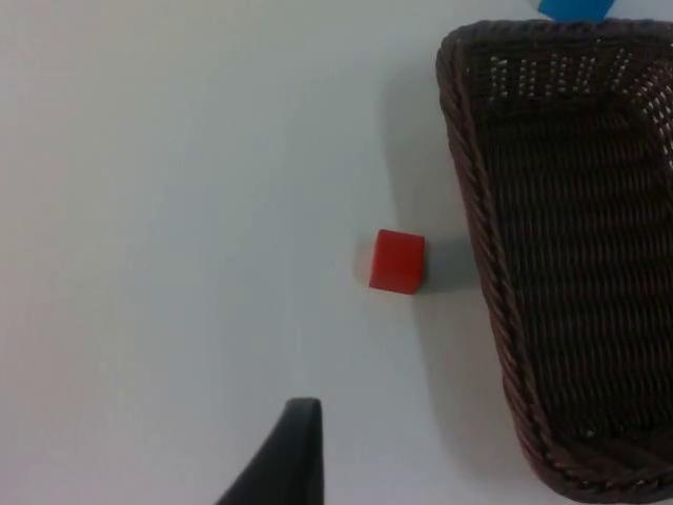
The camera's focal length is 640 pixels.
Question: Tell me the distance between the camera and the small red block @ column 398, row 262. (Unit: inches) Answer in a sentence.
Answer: The distance from the camera to the small red block @ column 398, row 262 is 15.1 inches.

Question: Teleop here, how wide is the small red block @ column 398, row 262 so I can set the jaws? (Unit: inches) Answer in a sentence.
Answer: The width of the small red block @ column 398, row 262 is 1.2 inches.

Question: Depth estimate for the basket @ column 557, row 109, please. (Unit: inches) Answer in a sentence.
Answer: Along the camera's viewing axis, the basket @ column 557, row 109 is 18.4 inches out.

